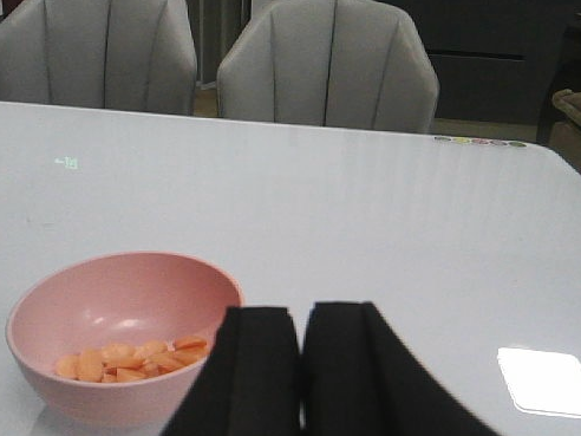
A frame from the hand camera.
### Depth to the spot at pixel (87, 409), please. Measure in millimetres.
It's about 309 millimetres away.

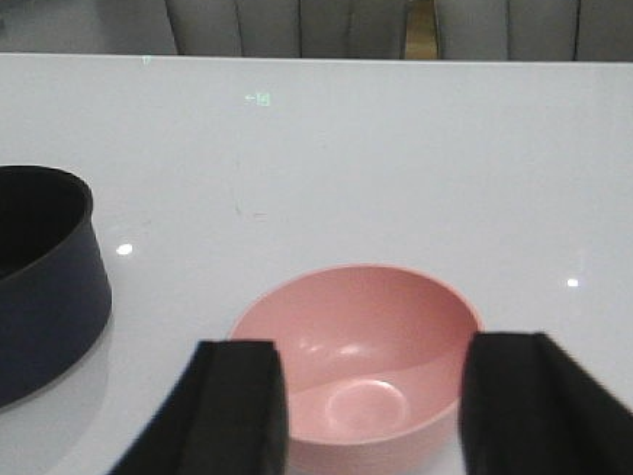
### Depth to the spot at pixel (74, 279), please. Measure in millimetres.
It's about 450 millimetres away.

